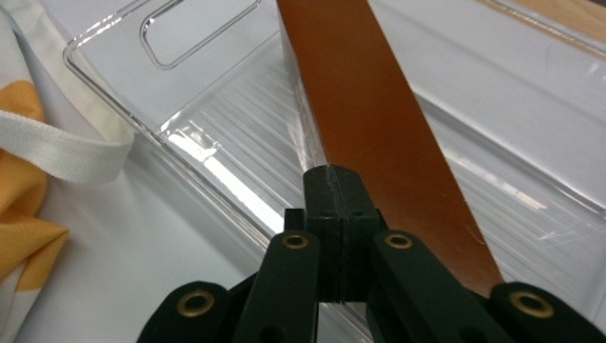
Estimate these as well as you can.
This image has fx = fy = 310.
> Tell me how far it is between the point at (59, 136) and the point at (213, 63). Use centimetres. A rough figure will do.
12 centimetres
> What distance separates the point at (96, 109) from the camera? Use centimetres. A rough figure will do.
21 centimetres
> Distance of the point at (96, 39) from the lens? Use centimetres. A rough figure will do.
24 centimetres
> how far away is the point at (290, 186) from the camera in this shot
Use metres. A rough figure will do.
0.19 metres
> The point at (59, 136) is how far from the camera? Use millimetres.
137 millimetres
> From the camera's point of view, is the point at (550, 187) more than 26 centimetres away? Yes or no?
no
